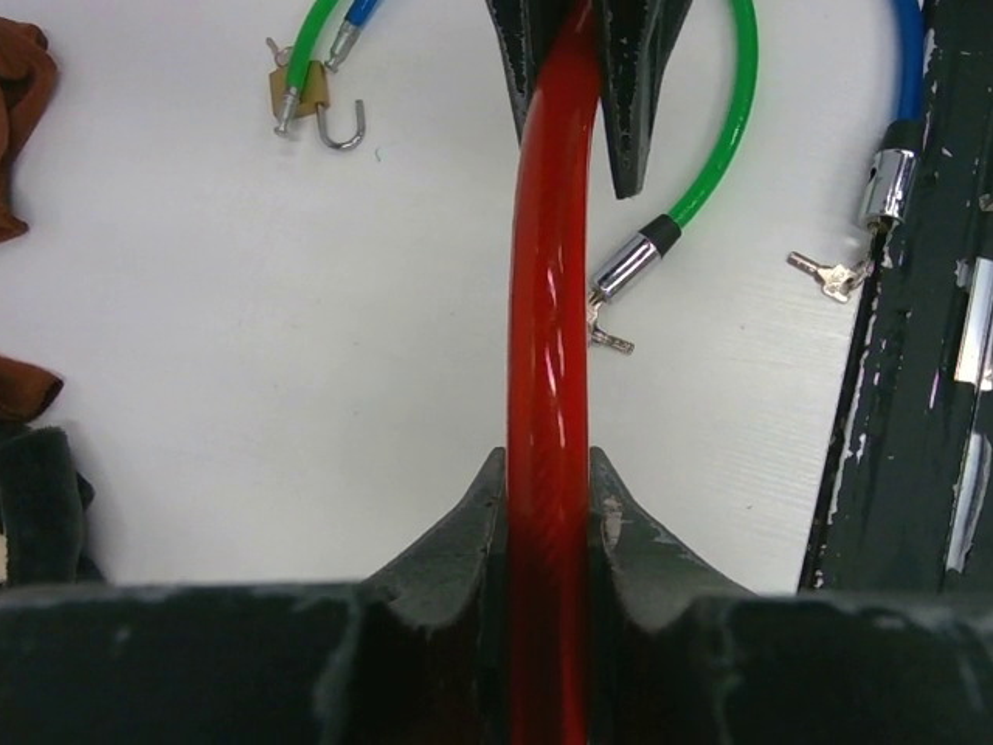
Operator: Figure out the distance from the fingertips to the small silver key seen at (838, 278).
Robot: About 11.1 in.
